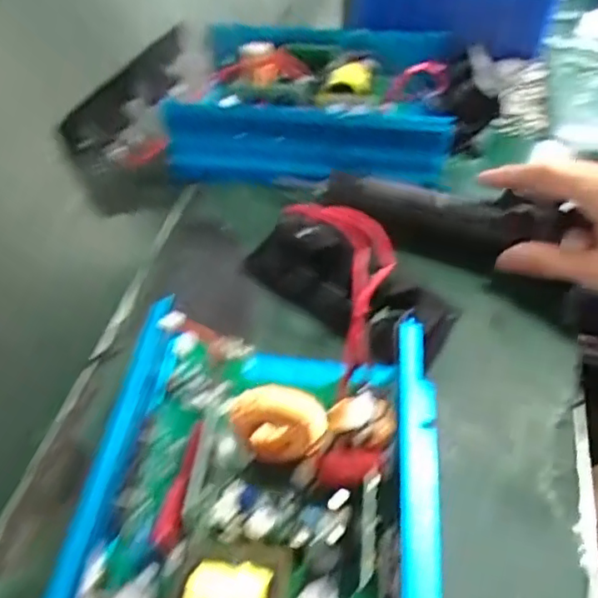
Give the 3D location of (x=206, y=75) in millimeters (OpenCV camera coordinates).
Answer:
(-78, -187, 478)

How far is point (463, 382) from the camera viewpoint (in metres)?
0.331

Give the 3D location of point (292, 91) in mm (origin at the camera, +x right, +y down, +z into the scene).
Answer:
(-5, -161, 443)

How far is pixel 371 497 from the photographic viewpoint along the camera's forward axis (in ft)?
0.798

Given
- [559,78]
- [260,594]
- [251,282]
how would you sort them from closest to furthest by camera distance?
[260,594]
[251,282]
[559,78]

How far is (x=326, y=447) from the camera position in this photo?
261 millimetres

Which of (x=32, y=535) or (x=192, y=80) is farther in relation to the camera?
(x=192, y=80)

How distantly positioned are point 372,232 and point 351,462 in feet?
0.412

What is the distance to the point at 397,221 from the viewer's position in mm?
400

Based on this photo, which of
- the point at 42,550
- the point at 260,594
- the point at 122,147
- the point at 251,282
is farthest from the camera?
the point at 122,147

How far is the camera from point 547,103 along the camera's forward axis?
20.00 inches

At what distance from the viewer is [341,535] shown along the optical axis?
0.249 meters

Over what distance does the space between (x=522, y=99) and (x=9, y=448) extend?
584 mm

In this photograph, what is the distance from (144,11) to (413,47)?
31.10 inches

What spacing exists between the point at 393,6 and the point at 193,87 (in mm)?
252

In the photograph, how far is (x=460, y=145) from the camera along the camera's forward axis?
42.6cm

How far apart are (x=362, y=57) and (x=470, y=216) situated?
182mm

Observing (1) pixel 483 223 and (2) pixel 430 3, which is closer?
(1) pixel 483 223

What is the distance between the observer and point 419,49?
1.608ft

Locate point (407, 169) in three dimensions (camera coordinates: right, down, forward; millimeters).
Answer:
(83, -99, 440)

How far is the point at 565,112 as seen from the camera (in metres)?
0.503

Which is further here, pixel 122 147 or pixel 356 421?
pixel 122 147

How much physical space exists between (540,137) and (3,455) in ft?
1.892
